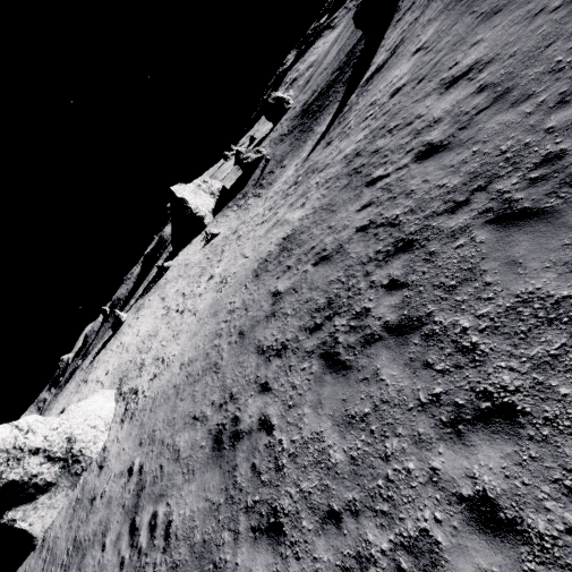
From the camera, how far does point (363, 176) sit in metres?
12.6

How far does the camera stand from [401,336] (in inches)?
253

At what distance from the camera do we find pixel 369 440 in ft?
19.0

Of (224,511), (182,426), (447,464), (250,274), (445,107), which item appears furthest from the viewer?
(250,274)

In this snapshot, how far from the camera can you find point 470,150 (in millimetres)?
7849

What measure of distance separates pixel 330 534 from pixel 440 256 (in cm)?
478

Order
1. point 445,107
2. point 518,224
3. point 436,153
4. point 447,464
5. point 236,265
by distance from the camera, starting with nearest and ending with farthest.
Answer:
point 447,464
point 518,224
point 436,153
point 445,107
point 236,265

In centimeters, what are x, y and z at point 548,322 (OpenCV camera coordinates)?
(314, 41, 456)

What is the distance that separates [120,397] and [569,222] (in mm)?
22123

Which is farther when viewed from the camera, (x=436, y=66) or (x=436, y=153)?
(x=436, y=66)

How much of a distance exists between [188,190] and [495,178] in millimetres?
50605

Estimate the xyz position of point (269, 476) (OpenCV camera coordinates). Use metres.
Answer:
(-0.35, 3.60, 7.21)

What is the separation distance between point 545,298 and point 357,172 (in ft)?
31.7

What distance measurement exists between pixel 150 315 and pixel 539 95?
32634mm

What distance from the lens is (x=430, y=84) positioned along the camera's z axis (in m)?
12.1

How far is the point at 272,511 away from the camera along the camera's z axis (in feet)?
21.7

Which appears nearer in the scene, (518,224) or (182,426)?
(518,224)

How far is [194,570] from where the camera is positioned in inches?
293

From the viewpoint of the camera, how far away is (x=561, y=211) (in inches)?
205

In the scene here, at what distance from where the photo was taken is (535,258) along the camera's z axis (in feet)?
16.9

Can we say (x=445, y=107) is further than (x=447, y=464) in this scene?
Yes

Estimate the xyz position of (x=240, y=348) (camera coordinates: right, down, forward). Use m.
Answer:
(-1.53, 2.02, 12.17)

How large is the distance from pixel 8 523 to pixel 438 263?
62.8 ft
